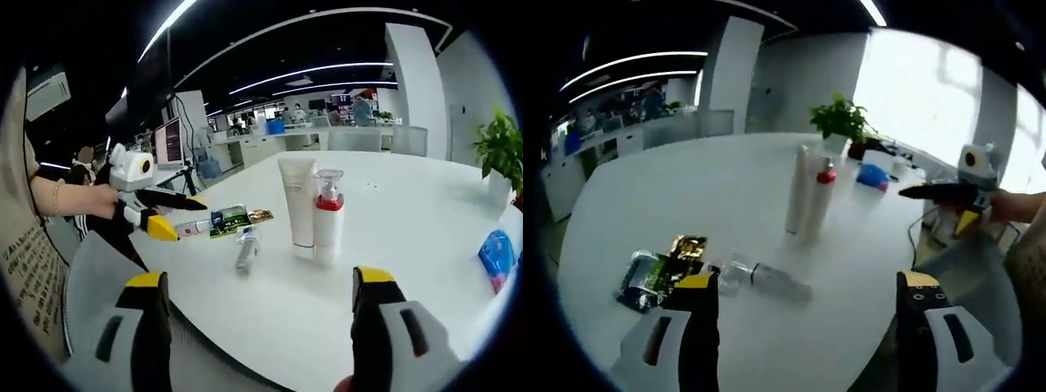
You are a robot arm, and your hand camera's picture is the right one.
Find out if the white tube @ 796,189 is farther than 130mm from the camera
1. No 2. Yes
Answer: 2. Yes
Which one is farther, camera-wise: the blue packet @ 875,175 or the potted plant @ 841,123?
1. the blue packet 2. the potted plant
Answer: 2. the potted plant
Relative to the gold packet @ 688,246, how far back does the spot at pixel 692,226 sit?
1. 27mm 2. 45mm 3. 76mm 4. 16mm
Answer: 2. 45mm
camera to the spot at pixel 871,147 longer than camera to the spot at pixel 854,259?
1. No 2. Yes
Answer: 2. Yes
